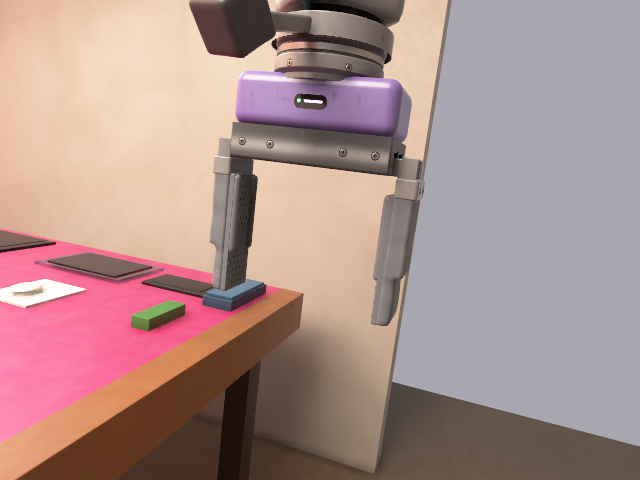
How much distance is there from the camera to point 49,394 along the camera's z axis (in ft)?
2.413

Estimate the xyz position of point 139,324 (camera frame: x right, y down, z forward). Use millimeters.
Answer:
(-412, 193, 1032)

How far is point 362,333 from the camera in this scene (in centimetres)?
177.3

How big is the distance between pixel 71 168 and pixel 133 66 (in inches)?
22.83

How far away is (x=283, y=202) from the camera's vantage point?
5.951 ft

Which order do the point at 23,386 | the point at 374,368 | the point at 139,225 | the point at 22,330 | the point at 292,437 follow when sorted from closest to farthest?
the point at 23,386
the point at 22,330
the point at 374,368
the point at 292,437
the point at 139,225

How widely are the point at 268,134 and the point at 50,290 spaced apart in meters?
1.176

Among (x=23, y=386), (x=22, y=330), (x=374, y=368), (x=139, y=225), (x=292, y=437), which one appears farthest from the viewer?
(x=139, y=225)

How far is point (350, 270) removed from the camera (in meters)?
1.758

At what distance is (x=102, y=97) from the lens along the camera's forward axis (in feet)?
6.675

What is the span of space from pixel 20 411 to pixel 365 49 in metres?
0.742

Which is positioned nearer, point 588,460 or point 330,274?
point 330,274

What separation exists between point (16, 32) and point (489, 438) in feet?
9.778

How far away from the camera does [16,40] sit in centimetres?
215.4

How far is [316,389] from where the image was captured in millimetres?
1865

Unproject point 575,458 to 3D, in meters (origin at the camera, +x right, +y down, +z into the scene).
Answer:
(1.190, 1.018, 2.108)

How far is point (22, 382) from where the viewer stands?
2.496 ft

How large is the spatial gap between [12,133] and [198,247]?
1.165 metres

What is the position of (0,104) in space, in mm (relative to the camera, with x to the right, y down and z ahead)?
(-1577, -669, 2234)

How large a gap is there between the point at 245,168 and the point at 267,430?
1.893 m

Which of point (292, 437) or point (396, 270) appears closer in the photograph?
point (396, 270)

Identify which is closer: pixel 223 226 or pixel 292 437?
pixel 223 226

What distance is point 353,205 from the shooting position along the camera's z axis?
1.723m
